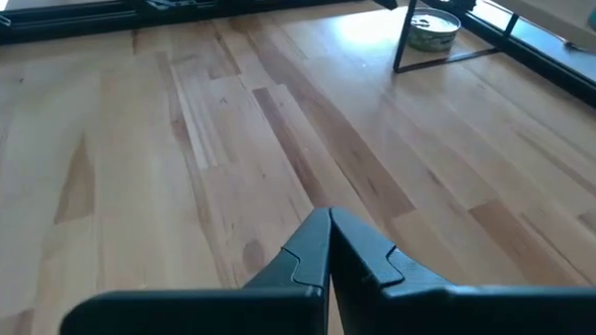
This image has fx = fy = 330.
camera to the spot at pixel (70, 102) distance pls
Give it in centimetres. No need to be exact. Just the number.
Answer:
39
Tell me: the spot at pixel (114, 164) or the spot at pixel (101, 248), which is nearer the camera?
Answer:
spot at pixel (101, 248)
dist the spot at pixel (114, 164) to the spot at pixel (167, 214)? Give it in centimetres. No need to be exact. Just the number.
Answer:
9
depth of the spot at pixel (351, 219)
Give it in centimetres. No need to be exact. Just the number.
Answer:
9
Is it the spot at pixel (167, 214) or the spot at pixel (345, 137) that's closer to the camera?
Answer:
spot at pixel (167, 214)
